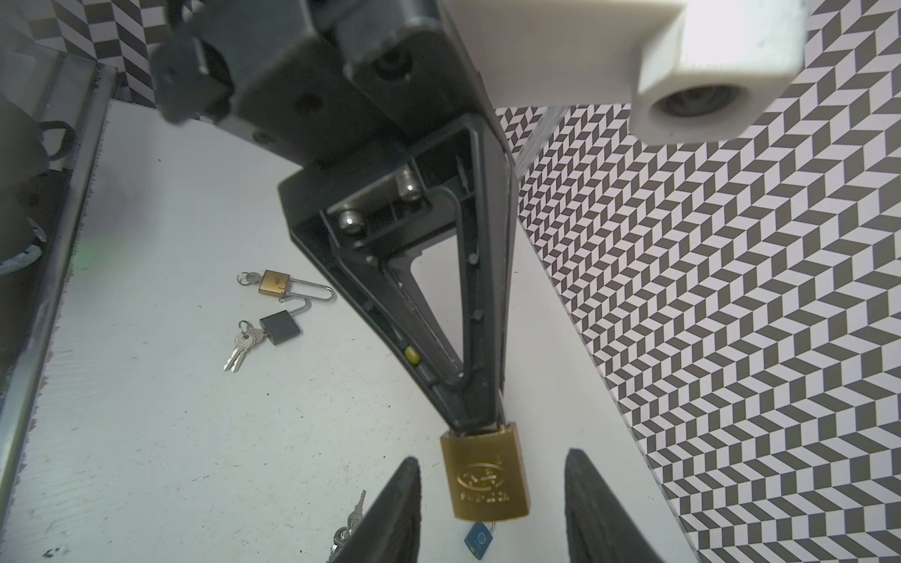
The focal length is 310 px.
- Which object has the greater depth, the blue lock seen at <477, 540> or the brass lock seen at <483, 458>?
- the blue lock
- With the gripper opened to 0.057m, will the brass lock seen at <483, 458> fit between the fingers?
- yes
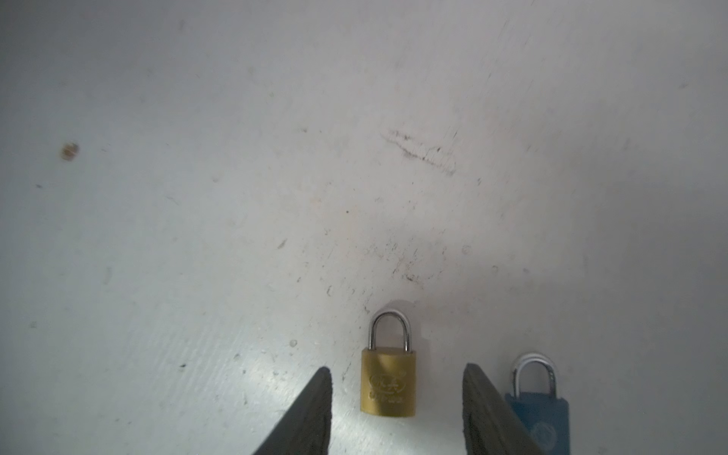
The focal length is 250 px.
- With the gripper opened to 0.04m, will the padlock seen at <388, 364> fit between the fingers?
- yes
